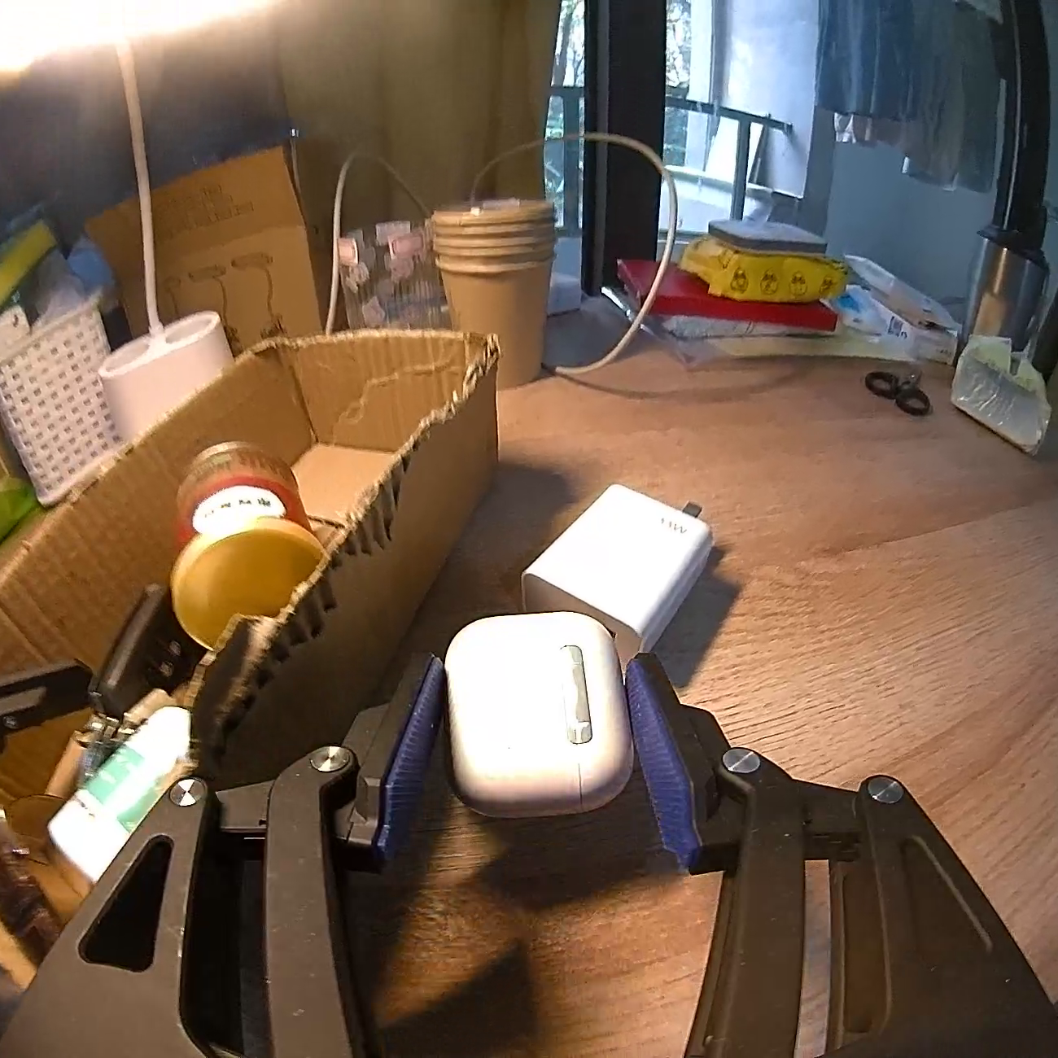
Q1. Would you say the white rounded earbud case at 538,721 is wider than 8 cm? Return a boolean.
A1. False

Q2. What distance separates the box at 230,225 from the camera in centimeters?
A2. 22.4 cm

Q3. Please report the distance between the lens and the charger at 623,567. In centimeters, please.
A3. 16.0 cm

